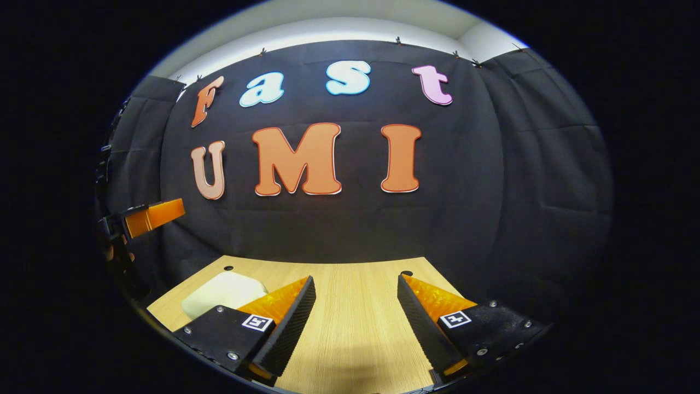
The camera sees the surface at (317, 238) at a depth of 739 mm.
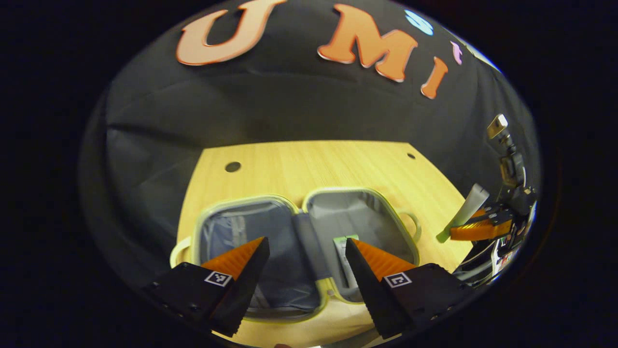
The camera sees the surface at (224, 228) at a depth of 279 mm.
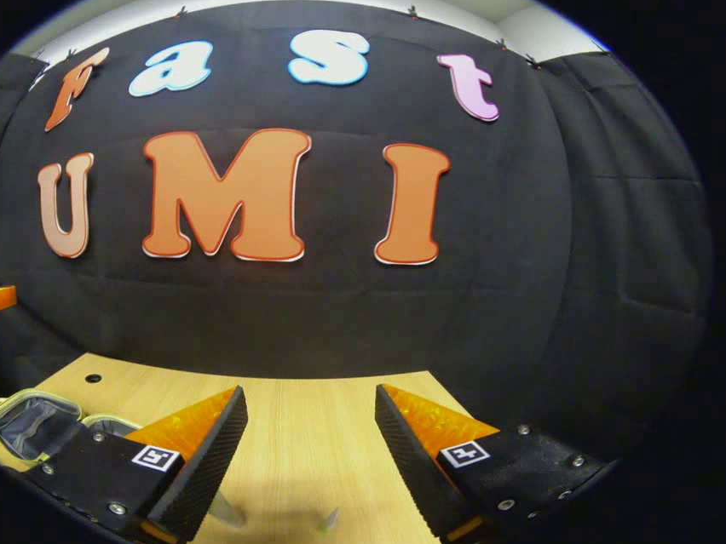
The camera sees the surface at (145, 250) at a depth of 457 mm.
